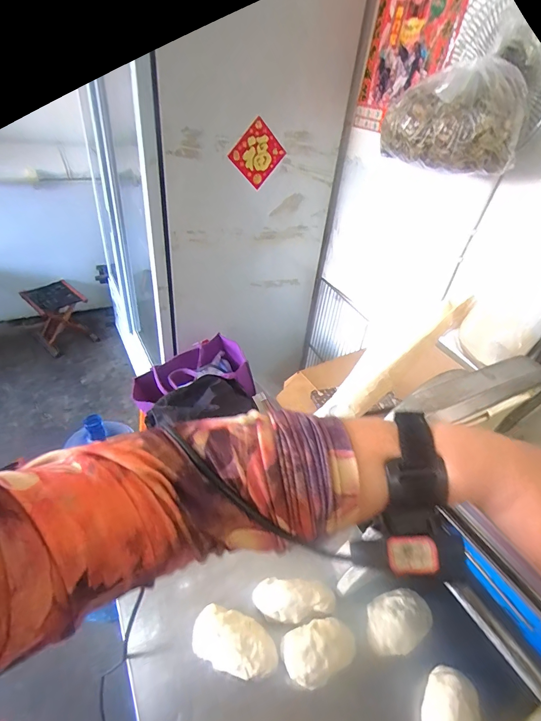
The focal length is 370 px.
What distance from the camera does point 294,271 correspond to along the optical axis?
49.14 inches

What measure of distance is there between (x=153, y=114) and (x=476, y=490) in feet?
3.139

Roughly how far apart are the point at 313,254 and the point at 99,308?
1575mm

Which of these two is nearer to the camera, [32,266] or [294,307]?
[294,307]

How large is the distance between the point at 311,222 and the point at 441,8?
0.542 meters

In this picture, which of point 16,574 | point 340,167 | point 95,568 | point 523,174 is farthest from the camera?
point 340,167

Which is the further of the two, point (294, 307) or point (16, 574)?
point (294, 307)

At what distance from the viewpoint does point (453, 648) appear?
0.509 metres

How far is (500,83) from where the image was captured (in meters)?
0.579

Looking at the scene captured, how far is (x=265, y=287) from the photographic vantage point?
122.2 centimetres

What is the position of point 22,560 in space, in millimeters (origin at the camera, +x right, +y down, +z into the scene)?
(-112, 90, 168)

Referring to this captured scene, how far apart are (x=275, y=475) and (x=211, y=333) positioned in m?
1.107

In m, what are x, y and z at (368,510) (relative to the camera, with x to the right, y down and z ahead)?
(0.061, 0.093, 0.231)

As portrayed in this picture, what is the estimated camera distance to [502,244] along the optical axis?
772 mm

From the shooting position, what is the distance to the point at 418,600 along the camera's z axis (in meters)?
0.510

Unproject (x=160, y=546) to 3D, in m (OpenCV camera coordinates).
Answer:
(-0.064, 0.109, 0.218)

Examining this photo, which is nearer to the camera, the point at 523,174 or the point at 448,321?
the point at 448,321

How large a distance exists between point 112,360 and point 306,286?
1298mm

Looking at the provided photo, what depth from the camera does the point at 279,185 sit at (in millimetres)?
1049

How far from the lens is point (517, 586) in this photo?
0.304 m

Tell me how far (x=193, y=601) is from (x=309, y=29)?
1.172 metres

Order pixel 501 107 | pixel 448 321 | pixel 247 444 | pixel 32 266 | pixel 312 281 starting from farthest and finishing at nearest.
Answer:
1. pixel 32 266
2. pixel 312 281
3. pixel 501 107
4. pixel 448 321
5. pixel 247 444

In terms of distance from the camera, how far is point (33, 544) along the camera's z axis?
17.3 cm
